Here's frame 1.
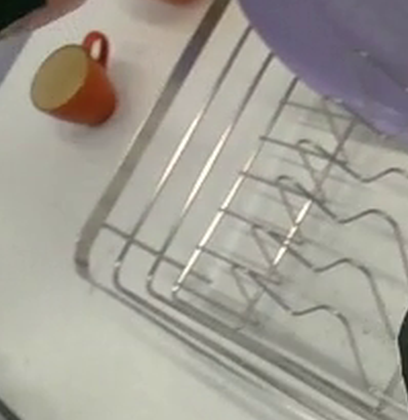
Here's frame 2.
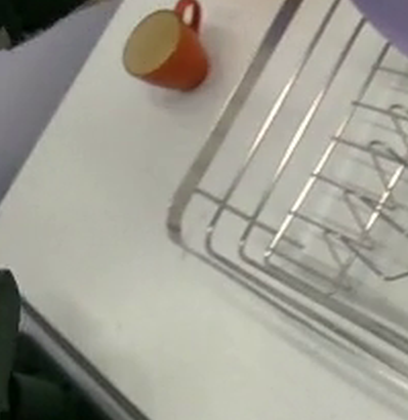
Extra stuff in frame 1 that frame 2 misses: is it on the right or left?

right

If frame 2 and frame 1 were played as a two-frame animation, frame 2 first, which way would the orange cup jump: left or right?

left

